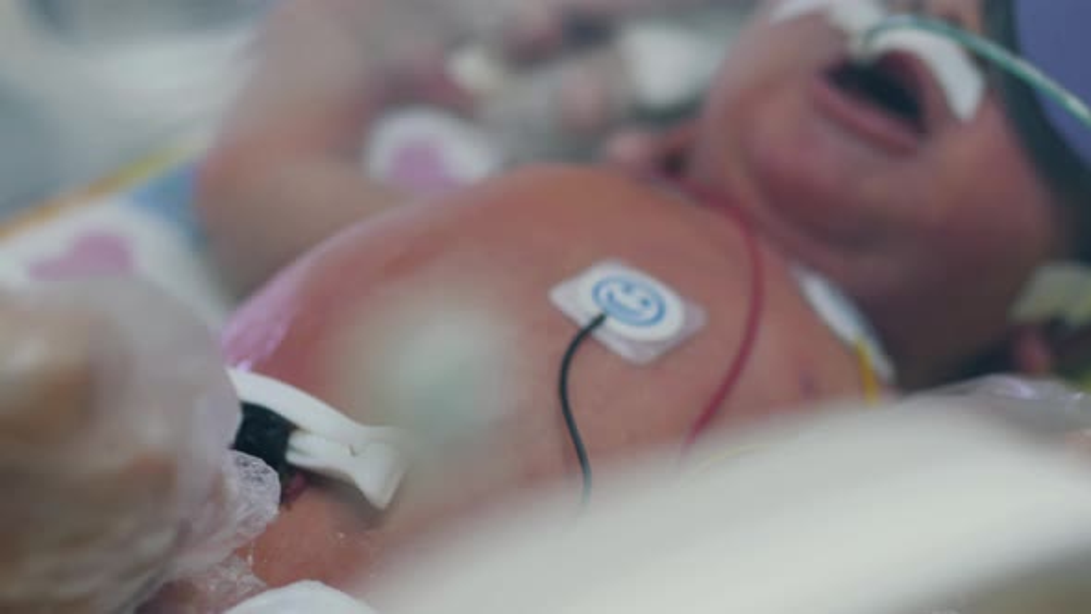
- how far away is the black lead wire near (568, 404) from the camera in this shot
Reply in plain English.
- The estimated depth of the black lead wire near (568, 404) from the camera is 29.5 cm.
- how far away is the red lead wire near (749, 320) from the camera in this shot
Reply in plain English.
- The estimated depth of the red lead wire near (749, 320) from the camera is 33.0 cm.
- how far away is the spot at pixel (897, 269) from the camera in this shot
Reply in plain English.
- The estimated depth of the spot at pixel (897, 269) from the camera is 36.3 cm.
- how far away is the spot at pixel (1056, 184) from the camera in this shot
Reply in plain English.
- The estimated depth of the spot at pixel (1056, 184) from the camera is 34.8 cm.
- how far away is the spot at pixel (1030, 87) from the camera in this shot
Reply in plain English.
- The estimated depth of the spot at pixel (1030, 87) from the camera is 33.8 cm.
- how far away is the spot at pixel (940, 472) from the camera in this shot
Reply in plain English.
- The estimated depth of the spot at pixel (940, 472) from the camera is 24.8 cm.
